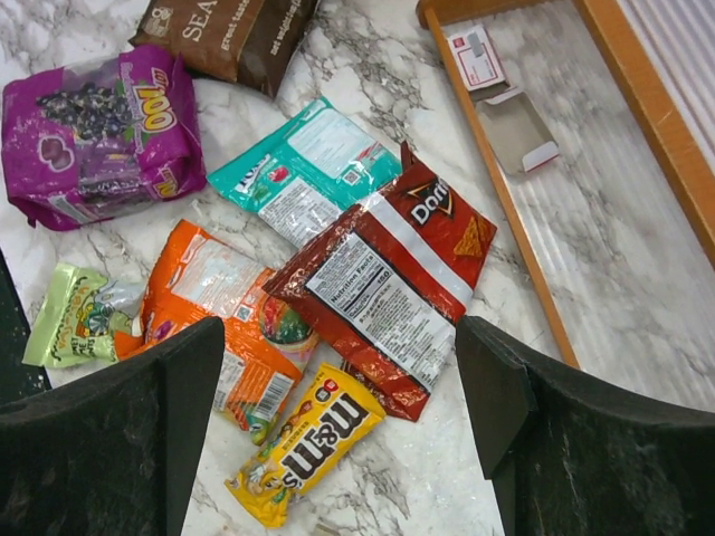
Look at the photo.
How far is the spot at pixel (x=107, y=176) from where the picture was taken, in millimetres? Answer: 362
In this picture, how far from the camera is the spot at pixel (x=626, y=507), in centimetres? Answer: 6.3
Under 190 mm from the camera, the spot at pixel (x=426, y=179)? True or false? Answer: false
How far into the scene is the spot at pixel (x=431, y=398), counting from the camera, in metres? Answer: 0.357
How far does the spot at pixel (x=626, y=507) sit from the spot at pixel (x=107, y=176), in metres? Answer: 0.404
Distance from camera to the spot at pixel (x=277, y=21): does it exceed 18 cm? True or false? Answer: true
